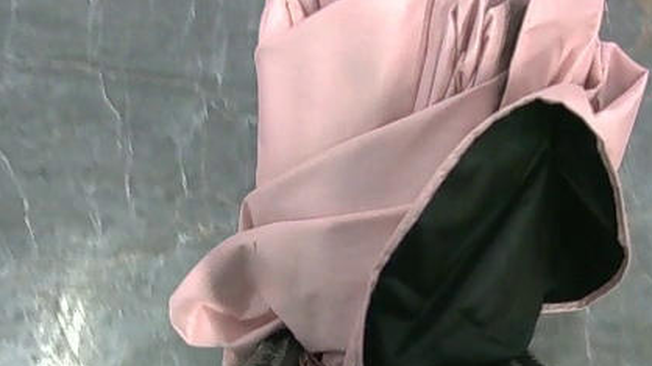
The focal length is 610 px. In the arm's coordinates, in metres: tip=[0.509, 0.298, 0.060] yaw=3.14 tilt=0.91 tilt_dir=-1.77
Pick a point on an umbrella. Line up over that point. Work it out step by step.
Umbrella: pixel (450, 108)
Spot straight below the gripper: (398, 334)
Gap right in the image: about 0.000 m
Gap up in the image: about 0.045 m
Image right, in the arm's axes = (cos(yaw), sin(yaw)) = (cos(3.14), sin(3.14)) = (-1.000, 0.002)
Image up, in the arm's axes = (-sin(yaw), cos(yaw)) = (-0.002, -1.000)
Move = gap right * image right + gap up * image up = 0.000 * (-1.000, 0.002) + 0.045 * (-0.002, -1.000) = (0.000, -0.045) m
New position = tip + move = (0.509, 0.298) + (0.000, -0.045) = (0.509, 0.253) m
Distance to move = sqrt(0.000^2 + (-0.045)^2) = 0.045 m
Lined up before moving (within 0.02 m)? 0.045 >= 0.02, so no
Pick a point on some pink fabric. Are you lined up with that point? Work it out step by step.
Pink fabric: pixel (390, 58)
Spot straight below the gripper: (398, 334)
Gap right in the image: about -0.009 m
Gap up in the image: about 0.056 m
Image right, in the arm's axes = (cos(yaw), sin(yaw)) = (cos(3.14), sin(3.14)) = (-1.000, 0.002)
Image up, in the arm's axes = (-sin(yaw), cos(yaw)) = (-0.002, -1.000)
Move = gap right * image right + gap up * image up = -0.009 * (-1.000, 0.002) + 0.056 * (-0.002, -1.000) = (0.009, -0.056) m
New position = tip + move = (0.509, 0.298) + (0.009, -0.056) = (0.518, 0.242) m
Distance to move = sqrt(0.009^2 + (-0.056)^2) = 0.057 m
Lined up (within 0.02 m)? 0.057 >= 0.02, so no
